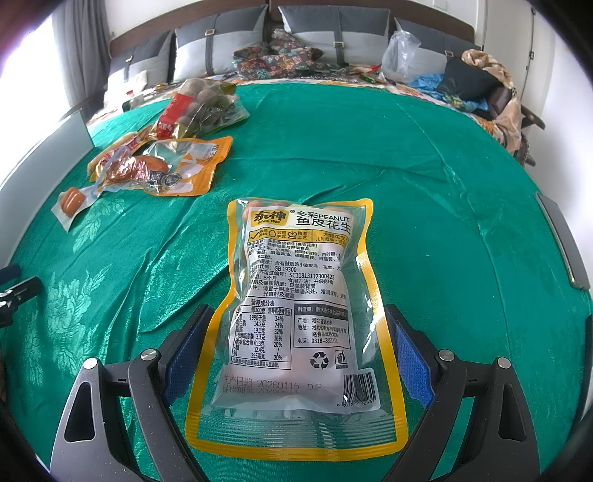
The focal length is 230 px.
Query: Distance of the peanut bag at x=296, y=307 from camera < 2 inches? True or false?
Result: false
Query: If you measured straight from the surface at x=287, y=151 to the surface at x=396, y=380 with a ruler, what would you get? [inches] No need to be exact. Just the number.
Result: 9
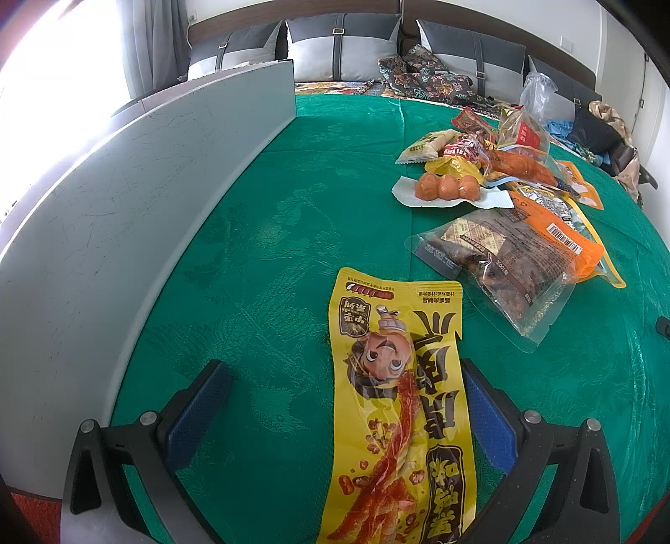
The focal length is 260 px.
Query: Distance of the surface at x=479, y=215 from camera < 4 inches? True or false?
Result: false
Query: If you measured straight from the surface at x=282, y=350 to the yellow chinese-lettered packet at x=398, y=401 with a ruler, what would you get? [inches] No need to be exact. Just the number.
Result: 2
